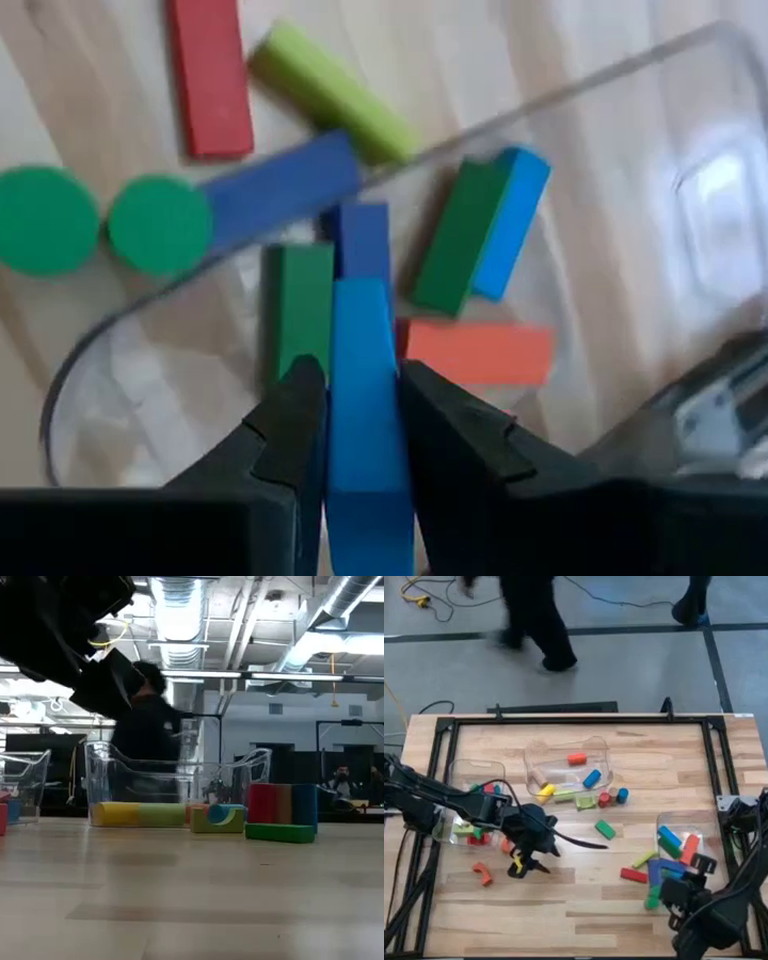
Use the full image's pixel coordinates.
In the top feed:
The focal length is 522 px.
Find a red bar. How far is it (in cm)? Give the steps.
Position in the image: (208, 72)
Edges: (175, 83), (246, 75)
Size in the image = sqrt((246 - 175)^2 + (83 - 75)^2) = 71 px
Actual size: about 2.7 cm
Distance = focal length * actual size / size in the image = 522 * 2.7 / 71 = 19.9 cm
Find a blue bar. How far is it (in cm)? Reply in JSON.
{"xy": [363, 345], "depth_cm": 11.8}
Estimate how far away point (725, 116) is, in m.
0.339
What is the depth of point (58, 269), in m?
0.141
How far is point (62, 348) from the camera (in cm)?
19.7
